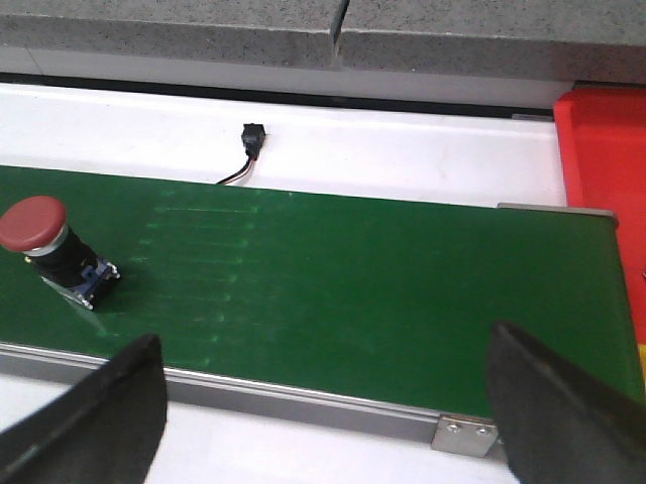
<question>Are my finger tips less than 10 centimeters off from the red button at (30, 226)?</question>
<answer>No.</answer>
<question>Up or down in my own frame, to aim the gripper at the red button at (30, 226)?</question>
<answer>Down.</answer>
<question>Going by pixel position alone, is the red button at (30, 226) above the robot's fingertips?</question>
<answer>Yes.</answer>
